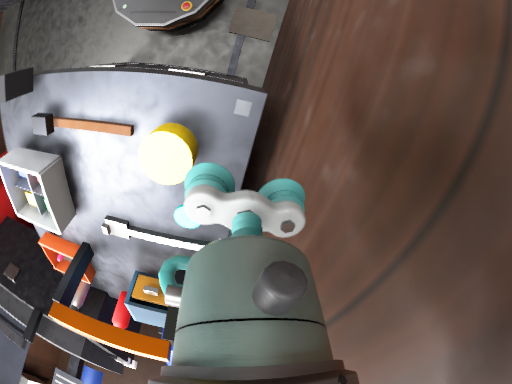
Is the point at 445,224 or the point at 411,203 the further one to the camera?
the point at 411,203

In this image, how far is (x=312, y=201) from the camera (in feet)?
0.772

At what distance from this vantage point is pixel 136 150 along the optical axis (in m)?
0.358

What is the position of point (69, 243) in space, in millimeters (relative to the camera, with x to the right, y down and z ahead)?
(-638, 176, 493)

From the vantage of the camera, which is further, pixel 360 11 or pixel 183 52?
pixel 183 52

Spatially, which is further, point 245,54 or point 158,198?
point 245,54

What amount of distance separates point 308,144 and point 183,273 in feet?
1.645

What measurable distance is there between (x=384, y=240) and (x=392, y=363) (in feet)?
0.268

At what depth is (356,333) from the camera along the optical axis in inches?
4.45

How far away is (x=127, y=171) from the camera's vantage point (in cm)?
38.1

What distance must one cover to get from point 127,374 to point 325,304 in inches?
135.98

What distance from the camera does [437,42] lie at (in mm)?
72

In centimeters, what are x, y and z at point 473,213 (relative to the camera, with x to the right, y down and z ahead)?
(10.1, 1.0, 5.8)

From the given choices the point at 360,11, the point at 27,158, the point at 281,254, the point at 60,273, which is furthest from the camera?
the point at 60,273

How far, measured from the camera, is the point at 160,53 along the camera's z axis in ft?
2.868

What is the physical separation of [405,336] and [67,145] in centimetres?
60.4

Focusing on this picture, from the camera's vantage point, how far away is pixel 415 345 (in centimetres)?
6.6

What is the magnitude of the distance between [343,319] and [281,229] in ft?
0.319

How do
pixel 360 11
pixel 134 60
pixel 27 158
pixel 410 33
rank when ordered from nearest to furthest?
pixel 410 33
pixel 360 11
pixel 27 158
pixel 134 60

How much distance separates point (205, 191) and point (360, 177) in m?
0.124

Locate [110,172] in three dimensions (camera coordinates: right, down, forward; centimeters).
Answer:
(-32.0, -4.3, 37.9)

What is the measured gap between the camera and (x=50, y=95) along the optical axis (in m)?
0.256

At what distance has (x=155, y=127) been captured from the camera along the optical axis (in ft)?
1.105
